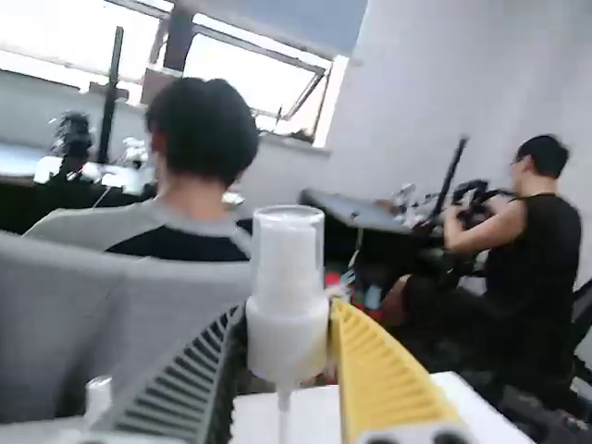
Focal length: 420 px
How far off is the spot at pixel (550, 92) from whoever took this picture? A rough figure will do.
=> about 270 centimetres
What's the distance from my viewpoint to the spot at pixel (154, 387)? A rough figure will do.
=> about 9 centimetres
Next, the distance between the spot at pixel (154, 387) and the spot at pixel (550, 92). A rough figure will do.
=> about 321 centimetres
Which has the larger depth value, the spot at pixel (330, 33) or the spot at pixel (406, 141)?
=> the spot at pixel (406, 141)
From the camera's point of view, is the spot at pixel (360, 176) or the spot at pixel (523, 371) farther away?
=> the spot at pixel (360, 176)
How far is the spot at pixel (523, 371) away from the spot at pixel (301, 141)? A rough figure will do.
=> about 160 centimetres
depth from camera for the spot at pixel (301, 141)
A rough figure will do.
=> about 245 centimetres
